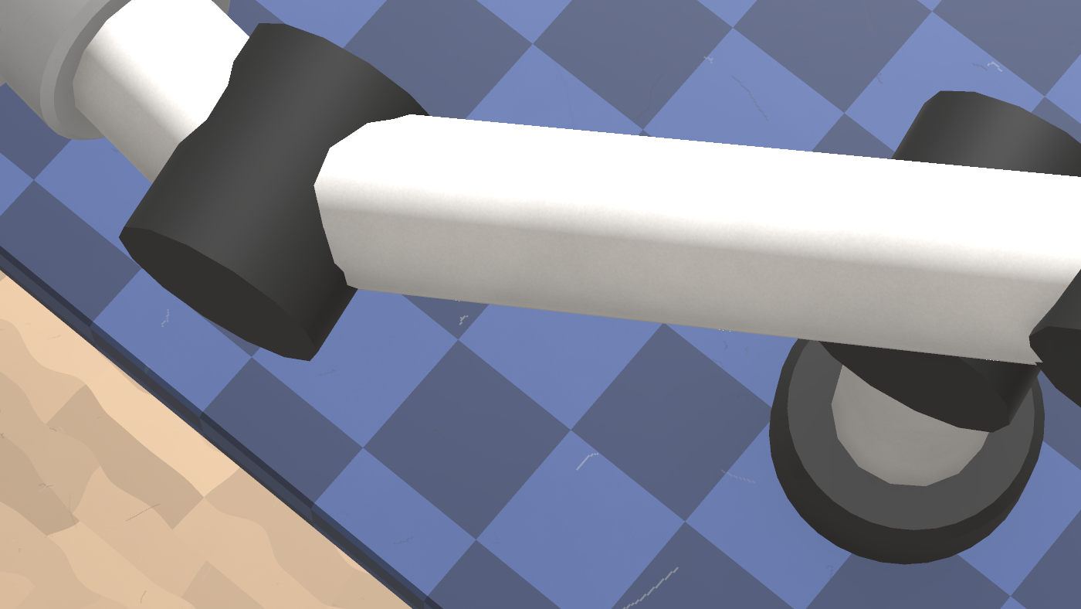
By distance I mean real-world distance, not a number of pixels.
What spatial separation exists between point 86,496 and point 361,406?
0.894 metres

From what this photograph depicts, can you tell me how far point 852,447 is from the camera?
4.078 feet

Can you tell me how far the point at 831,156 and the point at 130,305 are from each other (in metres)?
0.334

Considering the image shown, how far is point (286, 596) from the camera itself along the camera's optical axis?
2.143 meters

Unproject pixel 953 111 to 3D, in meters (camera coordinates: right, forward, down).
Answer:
(0.121, 1.098, -0.056)

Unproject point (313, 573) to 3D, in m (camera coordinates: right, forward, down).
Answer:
(-0.130, 2.147, 0.154)

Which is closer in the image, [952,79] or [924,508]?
[924,508]

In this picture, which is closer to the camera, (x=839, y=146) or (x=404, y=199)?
(x=404, y=199)

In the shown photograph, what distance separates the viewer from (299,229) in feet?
3.570

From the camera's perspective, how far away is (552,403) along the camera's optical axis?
1.293 m

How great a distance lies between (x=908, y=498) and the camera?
124.8 centimetres

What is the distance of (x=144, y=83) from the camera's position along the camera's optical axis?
1.119 metres

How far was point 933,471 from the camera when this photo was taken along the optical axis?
1.232 meters

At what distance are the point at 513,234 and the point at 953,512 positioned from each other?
9.65 inches

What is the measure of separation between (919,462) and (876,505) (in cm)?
3.1

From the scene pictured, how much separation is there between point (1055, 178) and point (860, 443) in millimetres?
215

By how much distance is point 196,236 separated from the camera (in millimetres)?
1082

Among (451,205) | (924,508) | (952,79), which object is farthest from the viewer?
(952,79)

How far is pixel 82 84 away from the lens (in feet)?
3.723

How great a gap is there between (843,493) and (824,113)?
0.152 meters

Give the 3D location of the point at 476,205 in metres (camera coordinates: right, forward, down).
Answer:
(-0.018, 1.073, -0.028)

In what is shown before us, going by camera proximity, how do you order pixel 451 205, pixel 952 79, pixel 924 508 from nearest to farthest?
pixel 451 205
pixel 924 508
pixel 952 79
